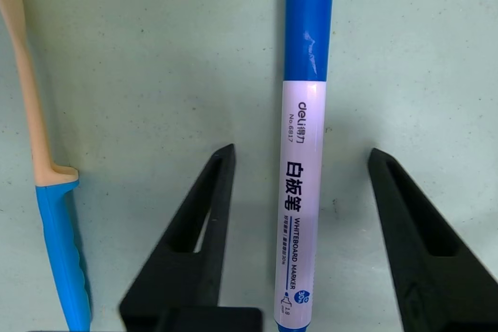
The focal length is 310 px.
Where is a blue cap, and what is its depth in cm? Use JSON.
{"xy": [311, 51], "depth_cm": 10.1}
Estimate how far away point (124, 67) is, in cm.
11.2
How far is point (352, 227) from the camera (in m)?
0.13
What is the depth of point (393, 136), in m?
0.12
